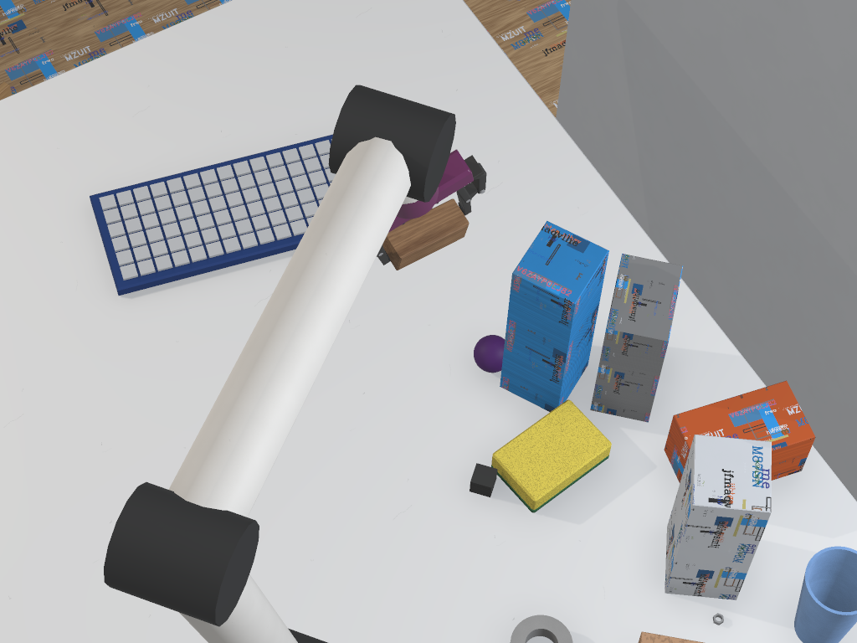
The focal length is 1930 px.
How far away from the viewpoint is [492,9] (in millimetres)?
3428

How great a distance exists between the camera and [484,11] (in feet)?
11.238

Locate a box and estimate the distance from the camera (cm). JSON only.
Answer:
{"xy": [552, 316], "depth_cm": 186.0}

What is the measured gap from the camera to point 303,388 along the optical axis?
1.347 m

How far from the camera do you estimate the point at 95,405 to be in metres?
2.004

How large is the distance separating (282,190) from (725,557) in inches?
25.61

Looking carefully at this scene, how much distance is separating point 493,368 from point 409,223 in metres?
0.321

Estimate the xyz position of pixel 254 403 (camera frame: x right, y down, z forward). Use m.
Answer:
(-0.118, 0.056, 1.315)

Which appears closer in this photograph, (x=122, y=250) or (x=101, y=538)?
(x=101, y=538)

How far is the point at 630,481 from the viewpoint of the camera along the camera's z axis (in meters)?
1.972

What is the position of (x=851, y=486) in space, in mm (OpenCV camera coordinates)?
(572, 222, 2609)

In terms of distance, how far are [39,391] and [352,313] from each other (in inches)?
13.34

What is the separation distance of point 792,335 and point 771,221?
0.178 meters

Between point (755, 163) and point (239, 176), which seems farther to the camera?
point (755, 163)

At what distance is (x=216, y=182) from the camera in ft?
7.012

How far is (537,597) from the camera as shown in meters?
1.903

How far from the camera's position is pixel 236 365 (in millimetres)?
1349

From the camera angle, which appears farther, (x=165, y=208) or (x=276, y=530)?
(x=165, y=208)
